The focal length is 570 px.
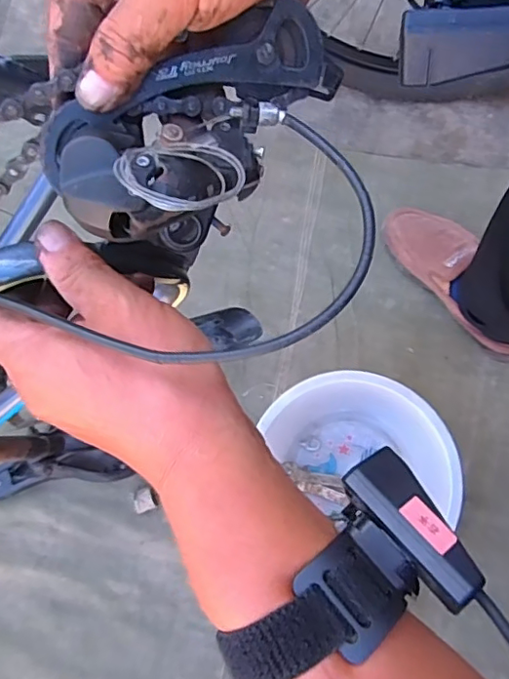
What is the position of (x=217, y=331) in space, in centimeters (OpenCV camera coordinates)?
(-4.6, -1.2, 73.3)

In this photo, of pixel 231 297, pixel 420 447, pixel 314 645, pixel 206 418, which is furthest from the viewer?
pixel 231 297

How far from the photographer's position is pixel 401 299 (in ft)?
2.57

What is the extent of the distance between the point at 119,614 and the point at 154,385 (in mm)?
639

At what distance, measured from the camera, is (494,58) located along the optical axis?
223 mm

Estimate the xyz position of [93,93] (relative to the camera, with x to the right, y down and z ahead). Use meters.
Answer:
(-0.065, -0.099, 0.226)

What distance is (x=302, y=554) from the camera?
0.728 feet

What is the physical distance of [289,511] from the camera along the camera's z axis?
0.759ft

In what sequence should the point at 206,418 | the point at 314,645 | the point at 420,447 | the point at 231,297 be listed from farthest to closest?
the point at 231,297, the point at 420,447, the point at 206,418, the point at 314,645

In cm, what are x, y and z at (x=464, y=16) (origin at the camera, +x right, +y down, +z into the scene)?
(8.4, -12.8, 21.6)

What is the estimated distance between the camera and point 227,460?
0.755ft

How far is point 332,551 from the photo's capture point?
224mm

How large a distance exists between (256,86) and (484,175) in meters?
0.68

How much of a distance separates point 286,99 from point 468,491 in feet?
2.05

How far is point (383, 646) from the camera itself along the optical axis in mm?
213

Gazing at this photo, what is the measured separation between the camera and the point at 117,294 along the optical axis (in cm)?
24.9

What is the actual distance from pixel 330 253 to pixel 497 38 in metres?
0.61

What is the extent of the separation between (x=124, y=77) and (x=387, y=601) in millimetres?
226

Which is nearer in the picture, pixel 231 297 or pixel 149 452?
pixel 149 452

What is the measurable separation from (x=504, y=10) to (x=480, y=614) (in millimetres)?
706

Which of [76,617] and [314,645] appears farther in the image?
[76,617]

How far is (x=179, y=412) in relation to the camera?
23.1 cm
